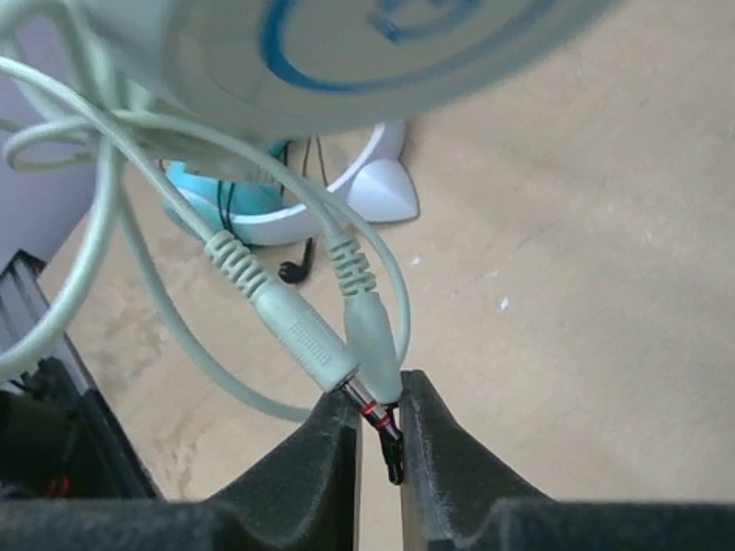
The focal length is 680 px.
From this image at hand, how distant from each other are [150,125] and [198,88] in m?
0.020

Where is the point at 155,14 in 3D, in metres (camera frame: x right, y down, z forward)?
(-0.031, -0.038, 0.103)

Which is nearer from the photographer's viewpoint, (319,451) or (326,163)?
(319,451)

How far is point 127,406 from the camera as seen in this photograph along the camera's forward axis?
518mm

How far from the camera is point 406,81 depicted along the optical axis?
0.129 meters

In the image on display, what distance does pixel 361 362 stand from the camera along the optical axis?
0.424 ft

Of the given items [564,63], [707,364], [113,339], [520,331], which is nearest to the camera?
[707,364]

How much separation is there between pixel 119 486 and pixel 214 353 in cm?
11.3

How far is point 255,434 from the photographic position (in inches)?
16.86

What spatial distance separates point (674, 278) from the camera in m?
0.319

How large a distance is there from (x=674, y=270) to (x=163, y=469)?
0.350 meters

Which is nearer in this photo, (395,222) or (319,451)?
(319,451)

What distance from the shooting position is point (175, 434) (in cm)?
47.2

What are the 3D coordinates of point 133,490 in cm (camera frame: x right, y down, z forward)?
(-16.2, 14.9, 46.5)

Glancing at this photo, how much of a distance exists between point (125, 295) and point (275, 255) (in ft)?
0.573

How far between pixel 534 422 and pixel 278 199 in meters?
0.251

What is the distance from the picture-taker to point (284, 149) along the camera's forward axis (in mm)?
550

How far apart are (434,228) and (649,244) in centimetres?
13.3

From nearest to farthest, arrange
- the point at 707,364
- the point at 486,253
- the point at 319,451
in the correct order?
the point at 319,451, the point at 707,364, the point at 486,253

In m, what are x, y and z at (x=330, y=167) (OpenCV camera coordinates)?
(-0.027, -0.079, 0.509)

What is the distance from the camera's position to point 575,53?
1.384ft

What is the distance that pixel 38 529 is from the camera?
3.3 cm

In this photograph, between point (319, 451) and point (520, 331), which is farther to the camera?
point (520, 331)
